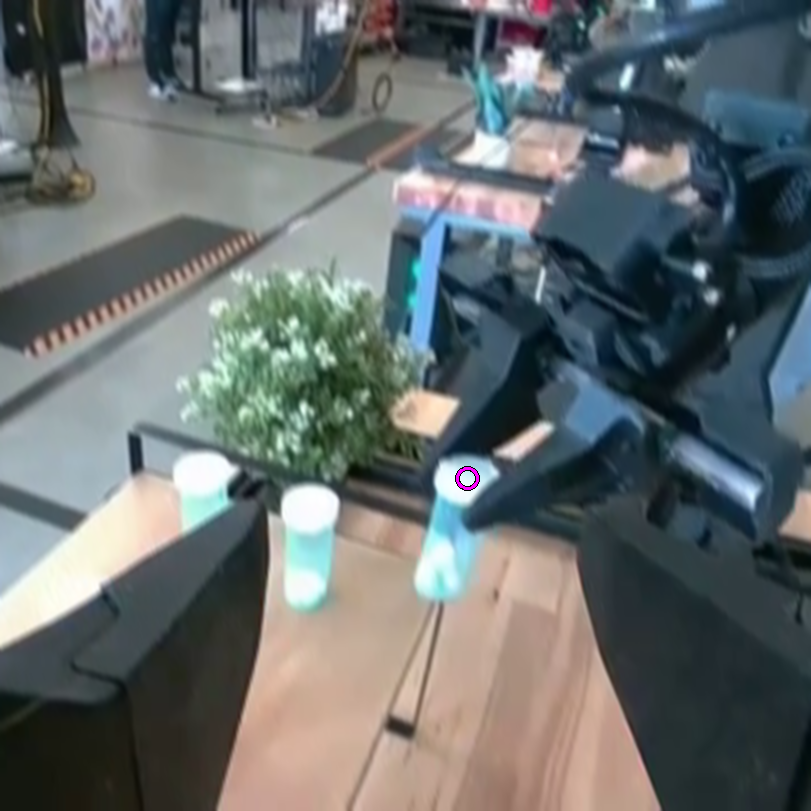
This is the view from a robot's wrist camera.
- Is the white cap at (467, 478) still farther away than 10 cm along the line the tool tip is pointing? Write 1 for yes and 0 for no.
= 1
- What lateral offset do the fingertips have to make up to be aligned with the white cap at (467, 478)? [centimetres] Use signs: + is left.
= -2.7
